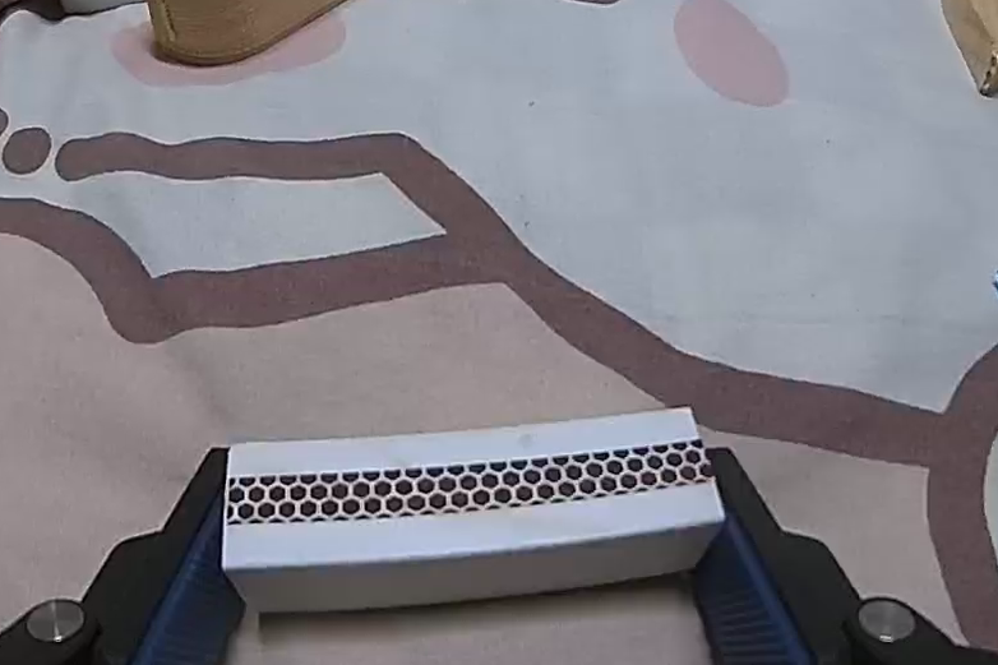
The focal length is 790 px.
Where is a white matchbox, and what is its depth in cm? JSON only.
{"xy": [471, 522], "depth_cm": 9.6}
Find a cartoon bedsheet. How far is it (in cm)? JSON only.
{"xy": [420, 261], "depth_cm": 13.7}
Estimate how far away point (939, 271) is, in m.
0.140
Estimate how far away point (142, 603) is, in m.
0.080
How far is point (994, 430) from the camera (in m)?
0.115
